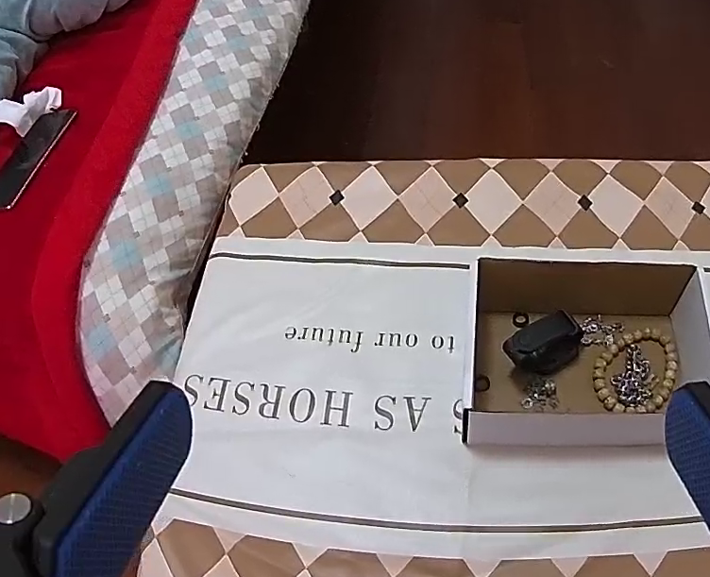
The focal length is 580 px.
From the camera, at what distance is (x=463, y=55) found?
4.619 ft

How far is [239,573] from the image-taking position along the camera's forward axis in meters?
0.390

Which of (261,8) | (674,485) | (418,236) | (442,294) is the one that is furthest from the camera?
(261,8)

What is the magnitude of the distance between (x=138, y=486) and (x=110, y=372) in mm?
478

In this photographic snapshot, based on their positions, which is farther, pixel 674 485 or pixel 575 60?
pixel 575 60

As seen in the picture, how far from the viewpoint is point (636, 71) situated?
1305 mm

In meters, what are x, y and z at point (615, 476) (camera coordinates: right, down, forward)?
(0.189, 0.147, 0.389)

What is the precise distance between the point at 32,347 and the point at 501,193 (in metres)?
0.498

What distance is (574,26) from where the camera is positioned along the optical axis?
1440mm

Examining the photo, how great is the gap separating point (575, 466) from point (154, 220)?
0.458m

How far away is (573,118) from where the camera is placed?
123.4 cm

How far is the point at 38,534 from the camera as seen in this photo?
7.2 centimetres

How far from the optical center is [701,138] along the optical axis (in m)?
1.158

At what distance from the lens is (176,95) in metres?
0.674

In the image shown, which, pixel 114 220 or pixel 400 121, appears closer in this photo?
pixel 114 220

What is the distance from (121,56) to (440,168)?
464 millimetres

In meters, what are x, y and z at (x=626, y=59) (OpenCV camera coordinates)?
(0.719, -0.603, 1.335)

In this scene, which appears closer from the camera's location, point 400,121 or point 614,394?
point 614,394

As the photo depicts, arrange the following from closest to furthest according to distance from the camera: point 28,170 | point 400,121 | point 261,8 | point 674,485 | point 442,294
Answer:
point 674,485 → point 442,294 → point 28,170 → point 261,8 → point 400,121

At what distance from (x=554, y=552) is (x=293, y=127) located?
1.151 metres

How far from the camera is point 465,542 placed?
0.383 meters

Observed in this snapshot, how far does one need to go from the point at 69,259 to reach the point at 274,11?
1.726ft

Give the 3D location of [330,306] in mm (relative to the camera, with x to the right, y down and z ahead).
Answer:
(-21, 16, 508)
